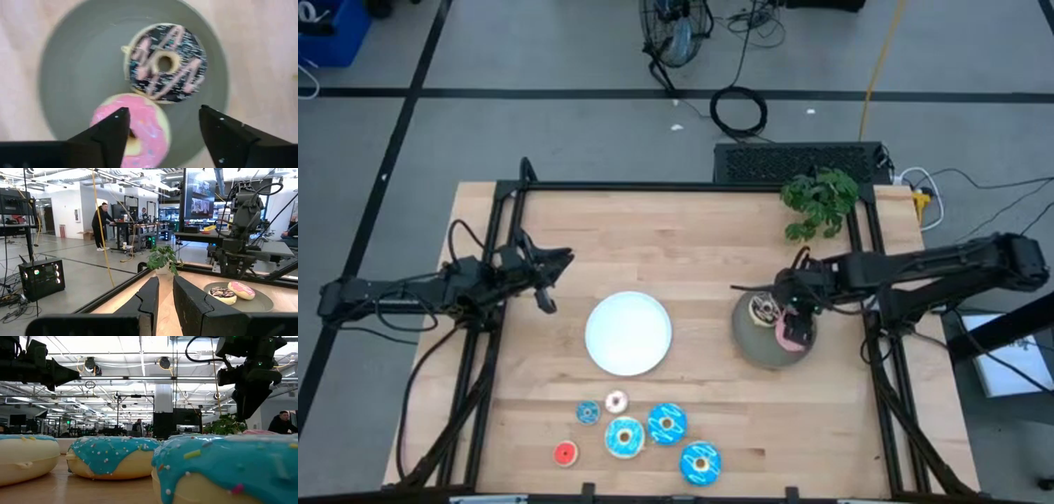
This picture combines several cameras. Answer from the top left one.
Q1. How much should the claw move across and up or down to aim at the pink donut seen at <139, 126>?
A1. 2.1 cm left / 3.2 cm down

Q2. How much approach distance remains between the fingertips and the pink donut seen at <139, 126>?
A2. 2.5 cm

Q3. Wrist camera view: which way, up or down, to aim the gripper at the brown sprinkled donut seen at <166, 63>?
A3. Up

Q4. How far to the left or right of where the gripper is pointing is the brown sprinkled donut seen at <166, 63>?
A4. 0.7 cm right

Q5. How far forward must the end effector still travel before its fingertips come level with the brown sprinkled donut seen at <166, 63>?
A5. 6.1 cm

